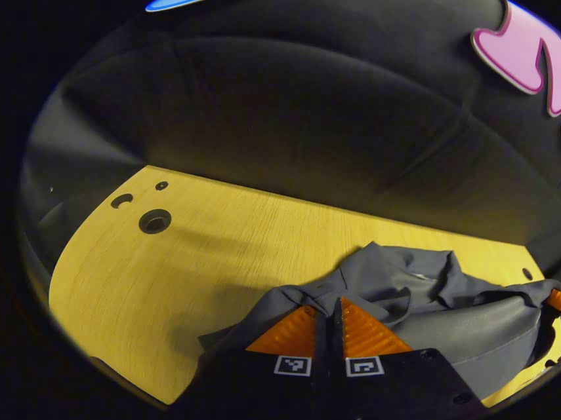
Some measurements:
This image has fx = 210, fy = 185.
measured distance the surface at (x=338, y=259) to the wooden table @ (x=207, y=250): 7.1 in
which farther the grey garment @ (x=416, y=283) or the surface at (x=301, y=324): the grey garment @ (x=416, y=283)
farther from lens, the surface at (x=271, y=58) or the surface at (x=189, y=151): the surface at (x=189, y=151)
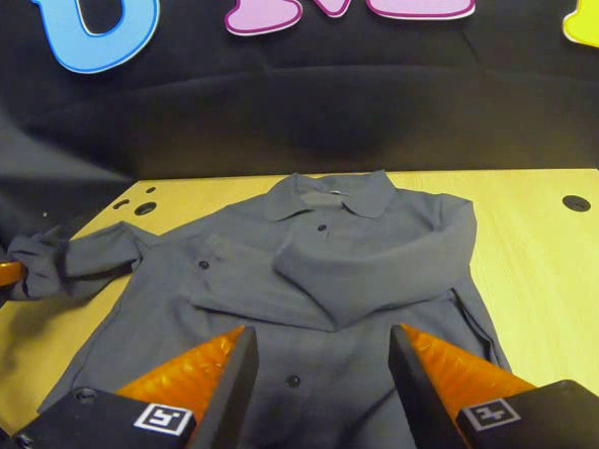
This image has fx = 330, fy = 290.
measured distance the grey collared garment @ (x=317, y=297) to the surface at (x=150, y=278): 10.0 in
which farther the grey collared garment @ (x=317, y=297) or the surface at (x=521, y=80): the surface at (x=521, y=80)
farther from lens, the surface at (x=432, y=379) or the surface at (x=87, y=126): the surface at (x=87, y=126)
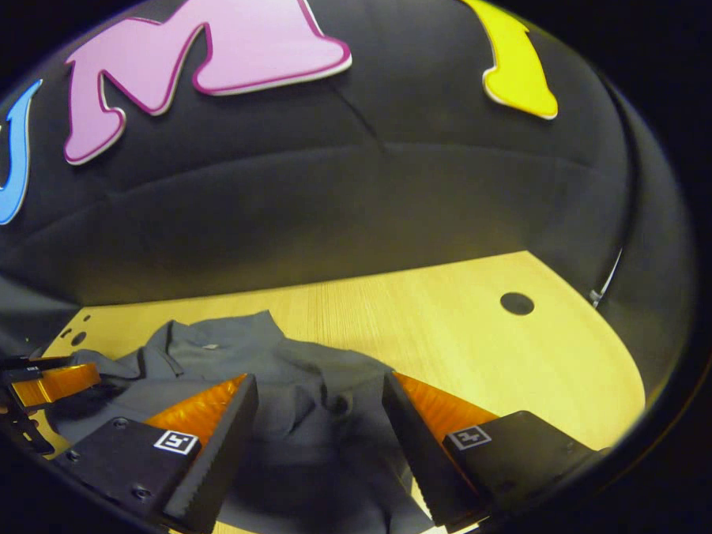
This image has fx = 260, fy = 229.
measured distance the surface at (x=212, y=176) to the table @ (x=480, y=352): 15.0 in
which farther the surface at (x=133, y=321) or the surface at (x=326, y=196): the surface at (x=133, y=321)
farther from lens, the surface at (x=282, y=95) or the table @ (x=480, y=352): the table @ (x=480, y=352)
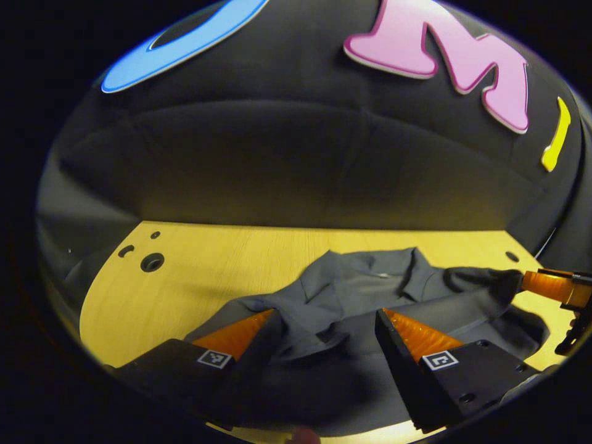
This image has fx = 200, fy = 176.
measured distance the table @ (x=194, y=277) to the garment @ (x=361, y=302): 10.0 in
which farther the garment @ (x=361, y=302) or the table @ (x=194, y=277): the table
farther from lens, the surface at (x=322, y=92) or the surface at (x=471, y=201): the surface at (x=471, y=201)
